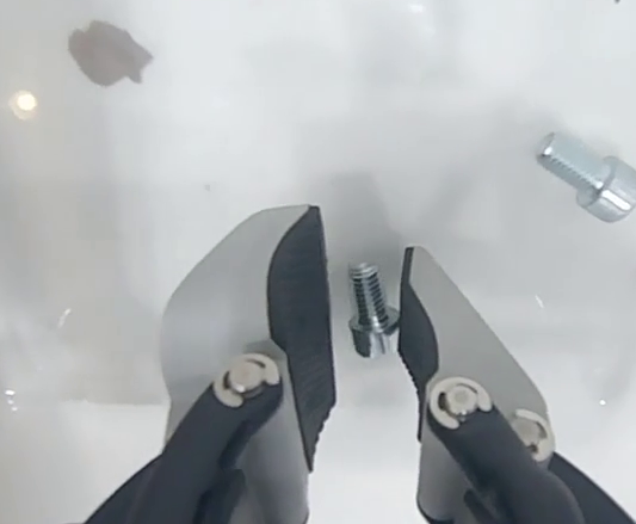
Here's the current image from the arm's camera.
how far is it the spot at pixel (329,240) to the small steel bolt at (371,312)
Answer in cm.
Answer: 2.1 centimetres.
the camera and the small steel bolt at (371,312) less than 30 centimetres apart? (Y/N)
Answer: Y.
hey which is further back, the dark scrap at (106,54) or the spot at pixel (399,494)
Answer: The spot at pixel (399,494).
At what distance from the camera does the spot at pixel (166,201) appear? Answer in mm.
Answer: 123 millimetres.
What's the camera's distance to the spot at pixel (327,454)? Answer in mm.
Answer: 170 millimetres.
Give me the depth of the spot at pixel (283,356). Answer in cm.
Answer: 9.8 centimetres.
